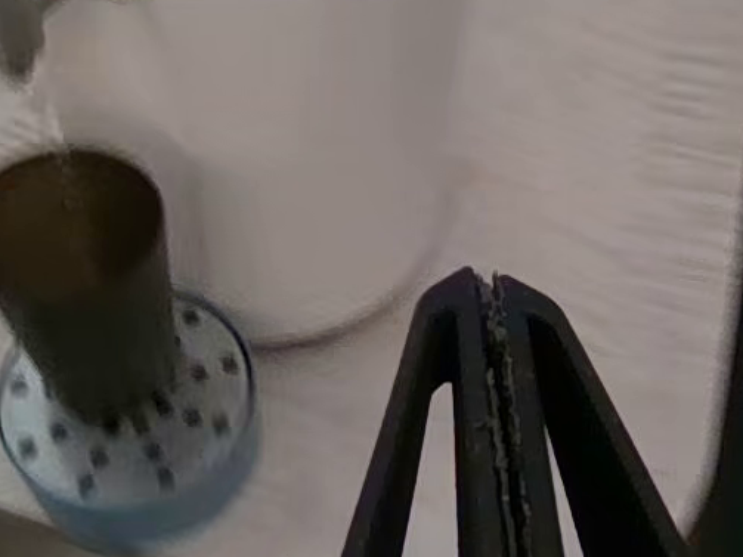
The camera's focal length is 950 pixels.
Suppose the camera sits at the origin with axes x right, y down, z forward. Where, in metres, is the black cup? (-0.135, -0.050, 0.383)
